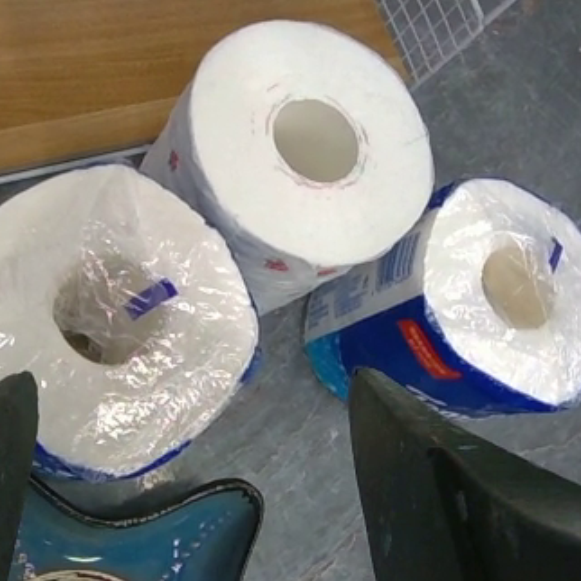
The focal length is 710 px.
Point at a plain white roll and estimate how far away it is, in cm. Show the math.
Location: (307, 152)
Edges: (210, 51), (380, 255)
Size in pixels = √((380 - 210)² + (255 - 51)²) = 266 px
Physical size ≈ 10.7 cm
Distance = focal length · physical size / size in pixels = 710 · 10.7 / 266 = 28.6 cm
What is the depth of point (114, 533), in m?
0.308
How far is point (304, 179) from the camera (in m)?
0.283
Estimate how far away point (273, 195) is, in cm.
27.6
